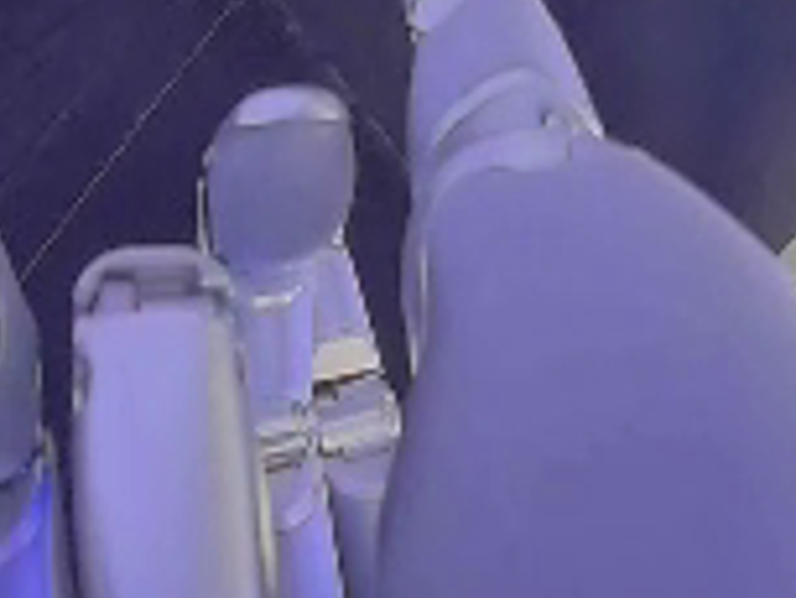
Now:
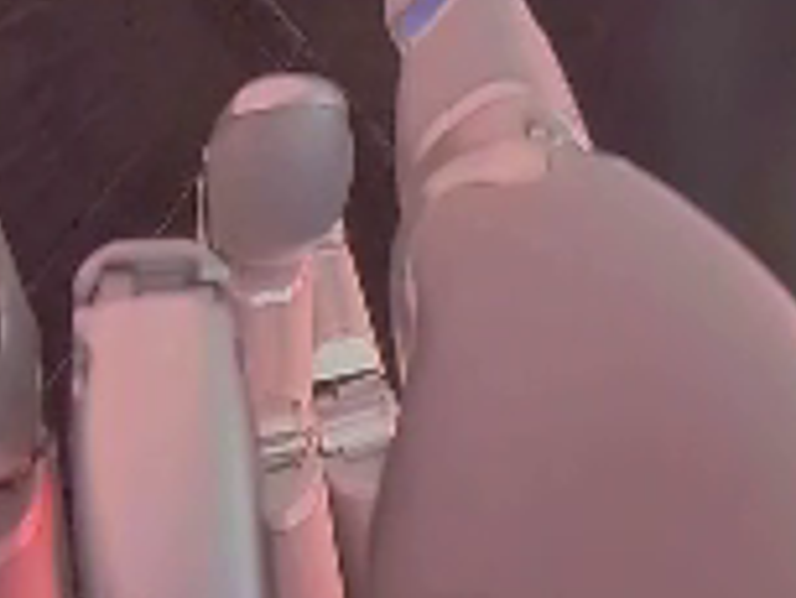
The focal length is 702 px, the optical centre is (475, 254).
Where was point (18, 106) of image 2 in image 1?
out of view
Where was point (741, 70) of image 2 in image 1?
[698, 27]
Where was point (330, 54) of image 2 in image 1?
out of view
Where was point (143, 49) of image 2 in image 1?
out of view
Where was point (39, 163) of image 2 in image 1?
out of view
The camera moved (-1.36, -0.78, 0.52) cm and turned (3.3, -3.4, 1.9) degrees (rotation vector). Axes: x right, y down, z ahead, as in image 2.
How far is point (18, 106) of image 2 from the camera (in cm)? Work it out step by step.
In image 1: out of view, so can't triangulate
Depth ≈ 63.4 cm
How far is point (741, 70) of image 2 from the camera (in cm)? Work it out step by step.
In image 1: (698, 27)
Lens distortion: too large to triangulate
Depth ≈ 120.2 cm
